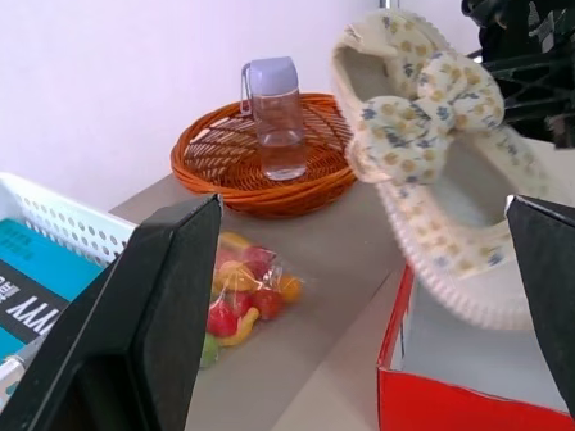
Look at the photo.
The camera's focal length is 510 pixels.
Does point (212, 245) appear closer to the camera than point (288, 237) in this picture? Yep.
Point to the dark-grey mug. I don't see the dark-grey mug anywhere in the frame.
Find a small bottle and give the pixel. (276, 112)
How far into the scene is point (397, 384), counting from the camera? 29.1 centimetres.
